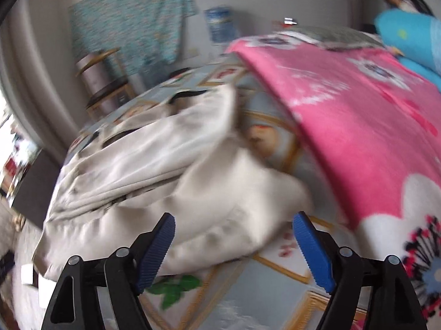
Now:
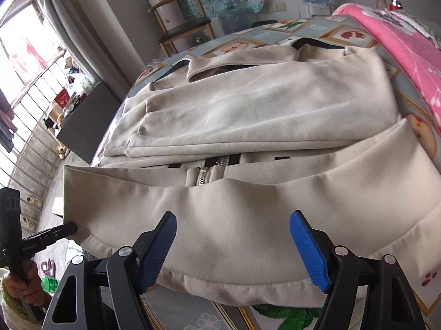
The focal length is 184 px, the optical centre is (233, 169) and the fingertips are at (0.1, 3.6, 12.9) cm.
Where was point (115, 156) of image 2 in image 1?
[59, 211]
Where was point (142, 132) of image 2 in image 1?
[74, 191]
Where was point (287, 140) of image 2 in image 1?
[149, 177]
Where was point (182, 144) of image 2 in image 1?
[95, 194]
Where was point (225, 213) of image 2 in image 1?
[116, 228]
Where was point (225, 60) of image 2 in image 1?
[121, 127]
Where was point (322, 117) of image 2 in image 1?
[172, 155]
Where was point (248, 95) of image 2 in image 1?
[133, 152]
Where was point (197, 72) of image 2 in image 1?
[105, 140]
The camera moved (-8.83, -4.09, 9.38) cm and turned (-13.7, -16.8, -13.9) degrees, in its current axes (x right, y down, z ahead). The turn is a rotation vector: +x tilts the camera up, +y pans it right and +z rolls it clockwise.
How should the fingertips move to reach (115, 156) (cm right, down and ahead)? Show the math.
Match in image 1: (59, 211)
Lens distortion: too large to triangulate
Depth by eye ≈ 24.1 cm
Right of the camera ≈ -18.2 cm
Down from the camera ≈ -2.0 cm
Offset = (right, down, depth) - fingertips = (-18.2, -2.0, 24.1) - (0.1, 3.6, 12.9) = (-18.3, -5.6, 11.2) cm
If I closed now, would that point be between the fingertips? no
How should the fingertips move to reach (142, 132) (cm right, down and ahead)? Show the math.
Match in image 1: (74, 191)
Lens distortion: too large to triangulate
Depth by eye ≈ 24.7 cm
Right of the camera ≈ -13.5 cm
Down from the camera ≈ -5.4 cm
Offset = (right, down, depth) - fingertips = (-13.5, -5.4, 24.7) - (0.1, 3.6, 12.9) = (-13.6, -9.0, 11.8) cm
If I closed now, would that point be between the fingertips? no
